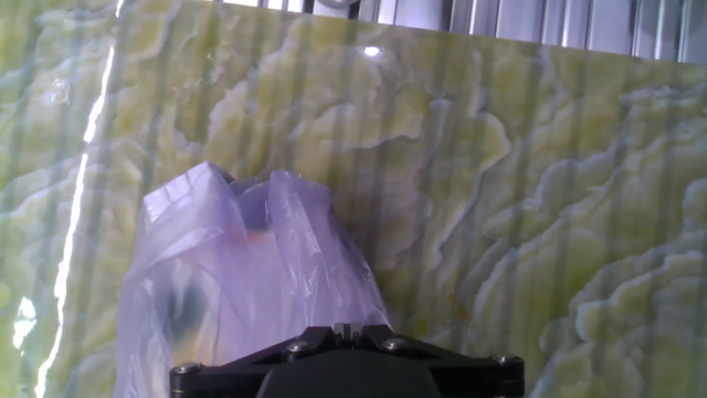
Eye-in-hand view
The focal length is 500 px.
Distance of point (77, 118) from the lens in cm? 43.9
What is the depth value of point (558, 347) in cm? 42.1
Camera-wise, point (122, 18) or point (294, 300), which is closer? point (294, 300)
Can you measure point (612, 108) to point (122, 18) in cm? 43.3
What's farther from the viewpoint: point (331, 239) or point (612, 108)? point (612, 108)
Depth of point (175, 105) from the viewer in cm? 43.8
